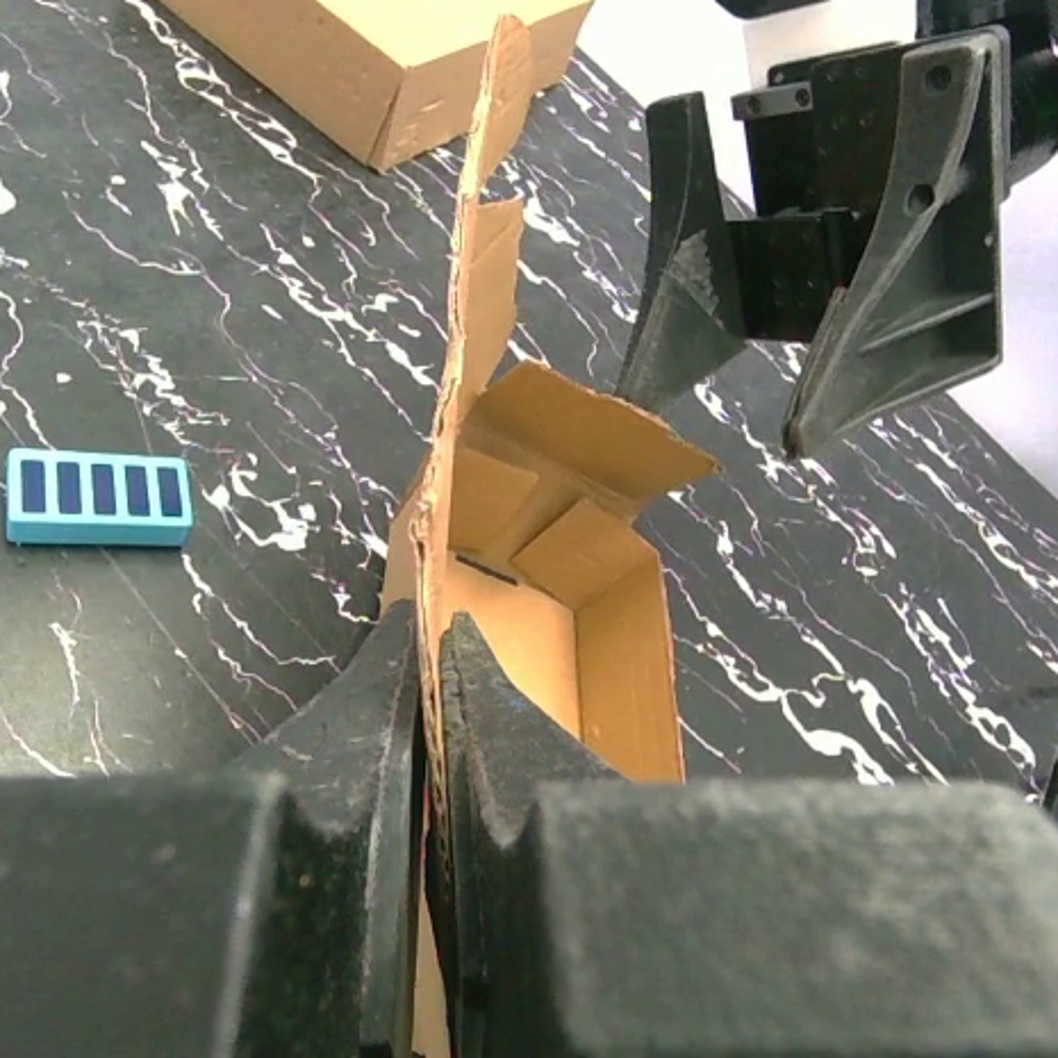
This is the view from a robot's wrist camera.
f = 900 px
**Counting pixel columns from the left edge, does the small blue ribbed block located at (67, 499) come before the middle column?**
yes

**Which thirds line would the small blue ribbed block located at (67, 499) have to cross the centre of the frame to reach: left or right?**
right

